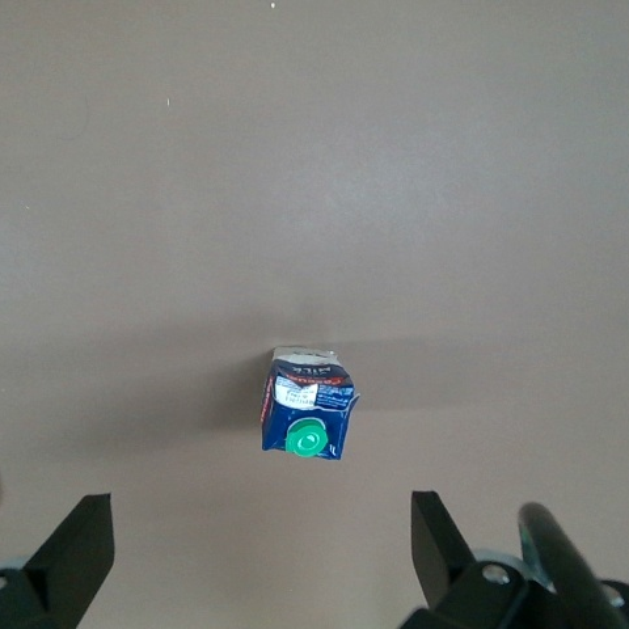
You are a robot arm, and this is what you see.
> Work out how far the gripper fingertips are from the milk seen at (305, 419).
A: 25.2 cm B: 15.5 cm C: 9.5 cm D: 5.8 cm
A: 25.2 cm
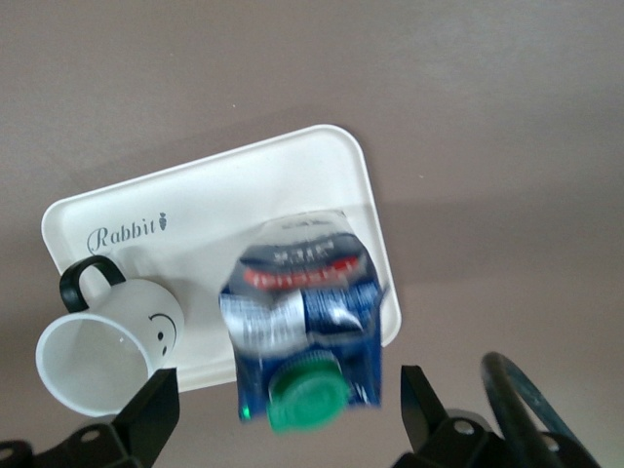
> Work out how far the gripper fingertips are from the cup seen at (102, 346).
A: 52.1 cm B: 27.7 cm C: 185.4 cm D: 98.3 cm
B: 27.7 cm
